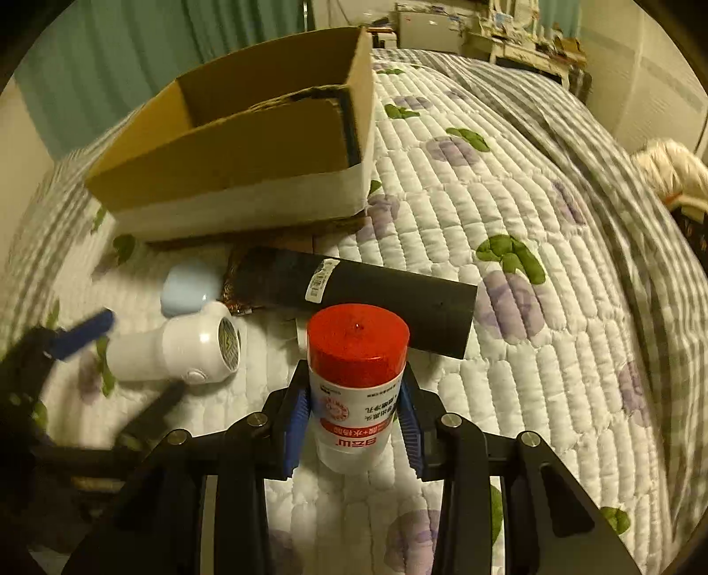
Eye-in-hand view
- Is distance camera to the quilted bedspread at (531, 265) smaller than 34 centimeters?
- yes
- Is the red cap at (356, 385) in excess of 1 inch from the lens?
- yes
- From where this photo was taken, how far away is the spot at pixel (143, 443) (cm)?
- 8 centimeters
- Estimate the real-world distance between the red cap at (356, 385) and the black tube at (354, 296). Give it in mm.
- 64 millimeters
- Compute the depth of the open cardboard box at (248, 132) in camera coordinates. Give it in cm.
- 11 centimeters
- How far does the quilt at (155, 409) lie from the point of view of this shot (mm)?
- 98 millimeters
